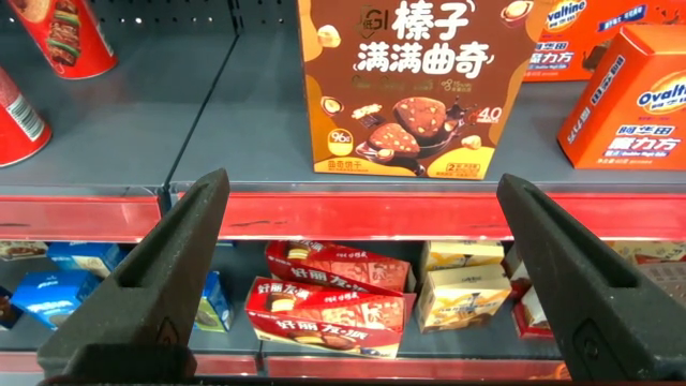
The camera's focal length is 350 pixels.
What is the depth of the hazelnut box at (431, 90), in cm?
21.4
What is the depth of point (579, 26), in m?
0.330
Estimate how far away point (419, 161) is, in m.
0.264
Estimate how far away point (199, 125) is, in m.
0.341
